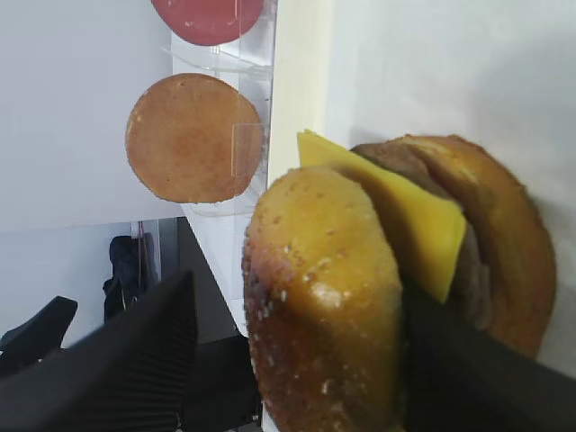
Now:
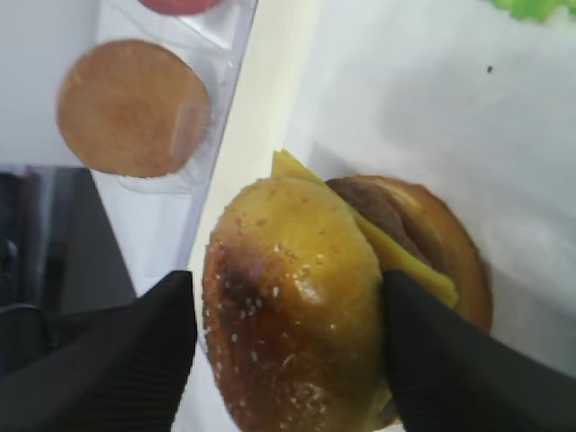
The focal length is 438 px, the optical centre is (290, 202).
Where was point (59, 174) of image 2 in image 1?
[161, 225]
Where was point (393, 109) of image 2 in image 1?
[415, 66]
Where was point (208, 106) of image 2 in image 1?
[259, 123]
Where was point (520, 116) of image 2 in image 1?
[539, 25]
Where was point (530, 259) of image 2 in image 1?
out of view
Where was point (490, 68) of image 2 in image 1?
out of view
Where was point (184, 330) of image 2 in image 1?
on the gripper
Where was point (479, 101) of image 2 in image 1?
[495, 26]
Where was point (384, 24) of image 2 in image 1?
out of view
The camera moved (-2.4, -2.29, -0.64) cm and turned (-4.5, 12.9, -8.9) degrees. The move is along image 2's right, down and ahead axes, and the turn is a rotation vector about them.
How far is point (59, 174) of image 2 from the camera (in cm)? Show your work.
Match in image 1: (161, 225)
Lens distortion: small
Without the rotation = (161, 225) rotated by (4.5, -12.9, 8.9) degrees = (45, 161)
Disparity in x = 45 − 59 = -14 px
Pixels from centre = 45 − 290 = -245 px
Depth = (focal length × move right − pixels from centre × move ahead) ÷ disparity = (438 × (-2.4) − (-245) × (-0.64)) ÷ (-14) = (-1051.2 − 156.8) ÷ (-14) = -1208 ÷ (-14) = 86.3 cm
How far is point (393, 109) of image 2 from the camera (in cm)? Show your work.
Match in image 1: (415, 66)
Lens distortion: small
Without the rotation = (415, 66) rotated by (4.5, -12.9, 8.9) degrees = (337, 47)
Disparity in y = 47 − 109 = -62 px
Pixels from centre = 47 − 202 = -155 px
Depth = (focal length × move down − pixels from centre × move ahead) ÷ disparity = (438 × (-2.29) − (-155) × (-0.64)) ÷ (-62) = (-1003.02 − 99.2) ÷ (-62) = -1102.22 ÷ (-62) = 17.8 cm
